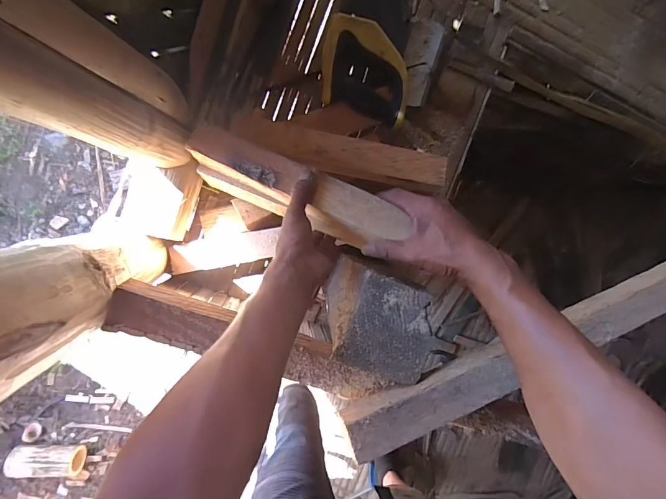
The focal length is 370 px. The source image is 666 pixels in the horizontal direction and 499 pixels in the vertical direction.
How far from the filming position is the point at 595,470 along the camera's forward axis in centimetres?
26.1

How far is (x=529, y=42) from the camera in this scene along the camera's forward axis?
69.5 cm

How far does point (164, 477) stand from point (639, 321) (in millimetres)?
572

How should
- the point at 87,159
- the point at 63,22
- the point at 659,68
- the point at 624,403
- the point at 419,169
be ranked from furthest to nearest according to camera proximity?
the point at 87,159 > the point at 659,68 > the point at 419,169 > the point at 63,22 > the point at 624,403

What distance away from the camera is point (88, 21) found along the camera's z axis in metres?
0.314

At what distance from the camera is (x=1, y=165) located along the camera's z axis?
129.8 centimetres

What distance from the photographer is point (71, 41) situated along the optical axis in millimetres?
303

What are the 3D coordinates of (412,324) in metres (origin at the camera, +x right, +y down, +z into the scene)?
(0.087, 0.082, 0.404)

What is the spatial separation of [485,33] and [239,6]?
440 millimetres

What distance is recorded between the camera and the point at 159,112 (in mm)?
434

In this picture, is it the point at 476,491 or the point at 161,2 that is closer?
the point at 161,2

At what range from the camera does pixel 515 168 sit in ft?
3.759

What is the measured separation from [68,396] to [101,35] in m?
1.507

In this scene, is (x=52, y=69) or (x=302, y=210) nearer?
(x=52, y=69)

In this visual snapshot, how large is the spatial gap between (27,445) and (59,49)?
1647 mm

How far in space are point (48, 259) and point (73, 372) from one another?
1.369 m

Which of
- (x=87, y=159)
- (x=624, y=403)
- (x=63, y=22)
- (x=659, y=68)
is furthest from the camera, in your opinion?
(x=87, y=159)

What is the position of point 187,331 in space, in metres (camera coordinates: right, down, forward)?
(-0.157, 0.089, 0.400)

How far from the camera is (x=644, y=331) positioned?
1473mm

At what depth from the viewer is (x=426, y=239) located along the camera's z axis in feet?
1.259

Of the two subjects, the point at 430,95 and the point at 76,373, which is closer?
the point at 430,95

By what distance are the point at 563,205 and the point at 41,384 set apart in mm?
1971

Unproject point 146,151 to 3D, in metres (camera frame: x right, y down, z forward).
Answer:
(-0.223, -0.118, 0.445)
